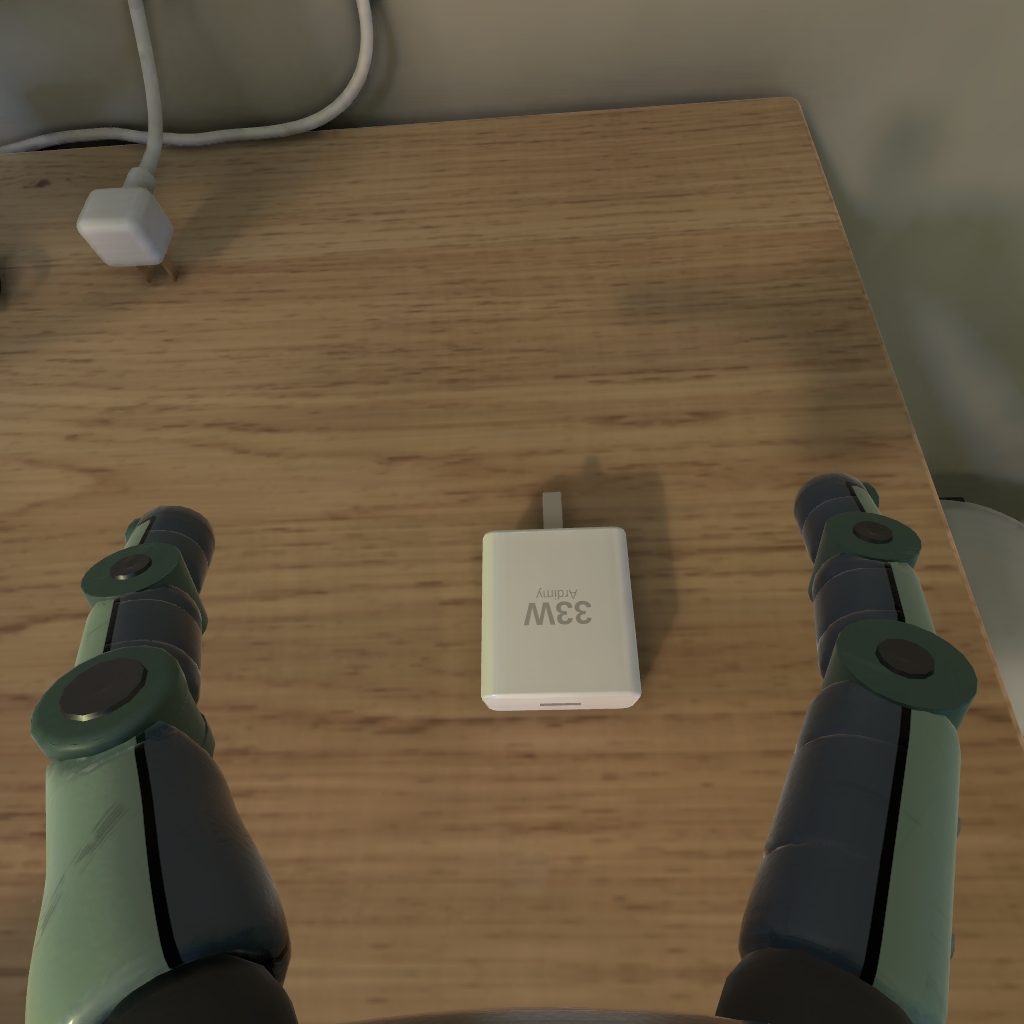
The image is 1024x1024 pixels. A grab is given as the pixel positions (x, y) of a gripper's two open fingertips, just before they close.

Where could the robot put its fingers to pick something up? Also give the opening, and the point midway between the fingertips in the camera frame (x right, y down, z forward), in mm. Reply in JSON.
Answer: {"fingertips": [[101, 265], [204, 260]], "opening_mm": 49, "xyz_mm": [-167, -115, 279]}

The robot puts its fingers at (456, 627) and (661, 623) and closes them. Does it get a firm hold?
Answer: Yes

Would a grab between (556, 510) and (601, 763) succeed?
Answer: Yes

